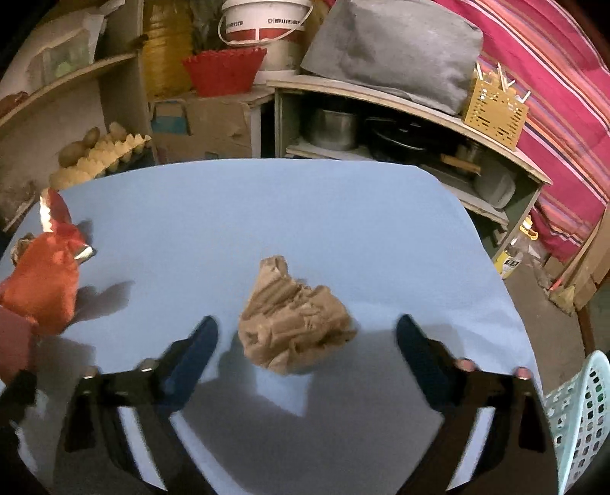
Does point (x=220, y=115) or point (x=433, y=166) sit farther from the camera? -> point (x=433, y=166)
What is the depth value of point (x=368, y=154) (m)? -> 0.623
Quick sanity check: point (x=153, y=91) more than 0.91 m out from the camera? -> no
